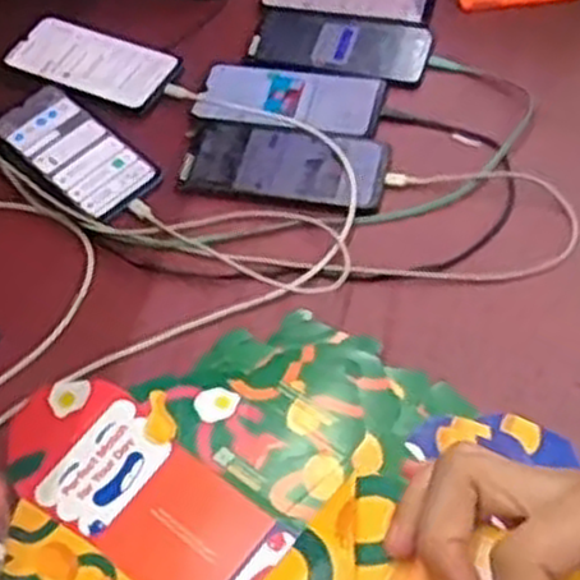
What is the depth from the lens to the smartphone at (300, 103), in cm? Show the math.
Edges: (203, 89), (380, 110)
Physical span across the line of sight ≈ 16.0 cm
Span in pixels = √((380 - 203)² + (110 - 89)²) = 178 px
Focal length ≈ 980 px
Depth = focal length × physical span / span in pixels = 980 × 16.0 / 178 = 88.1 cm
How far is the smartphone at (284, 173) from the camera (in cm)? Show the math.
Edges: (186, 154), (384, 180)
Physical span across the line of sight ≈ 16.9 cm
Span in pixels = √((384 - 186)² + (180 - 154)²) = 200 px
Depth = focal length × physical span / span in pixels = 980 × 16.9 / 200 = 82.8 cm
